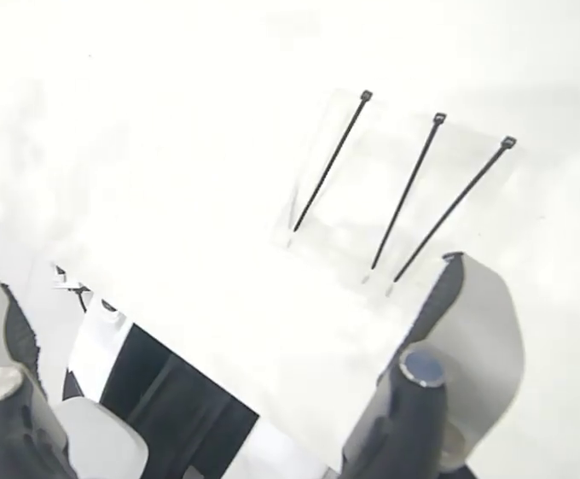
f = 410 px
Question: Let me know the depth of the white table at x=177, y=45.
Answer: 279 mm

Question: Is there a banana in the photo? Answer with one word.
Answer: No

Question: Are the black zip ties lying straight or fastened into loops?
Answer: Lying straight

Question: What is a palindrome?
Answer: A palindrome is a word or phrase that reads the same forwards and backwards.

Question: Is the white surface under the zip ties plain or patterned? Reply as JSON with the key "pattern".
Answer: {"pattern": "plain"}

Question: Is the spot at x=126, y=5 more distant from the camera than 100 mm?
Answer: yep

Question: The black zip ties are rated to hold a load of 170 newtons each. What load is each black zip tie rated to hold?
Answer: 170 newtons

